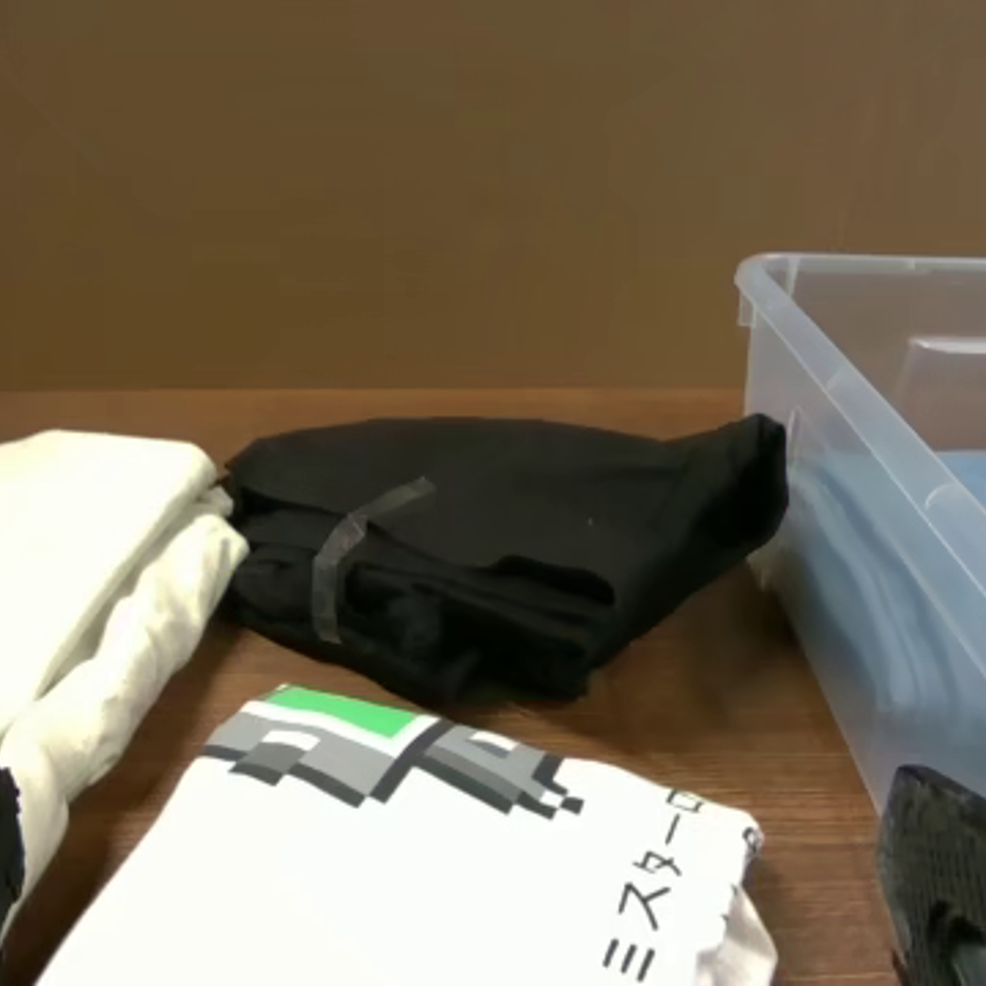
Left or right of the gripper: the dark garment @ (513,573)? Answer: right
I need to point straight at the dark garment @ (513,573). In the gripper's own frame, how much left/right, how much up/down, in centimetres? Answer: 2.1 right; 10.3 down
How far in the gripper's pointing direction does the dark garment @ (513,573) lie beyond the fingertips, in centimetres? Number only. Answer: 22.0
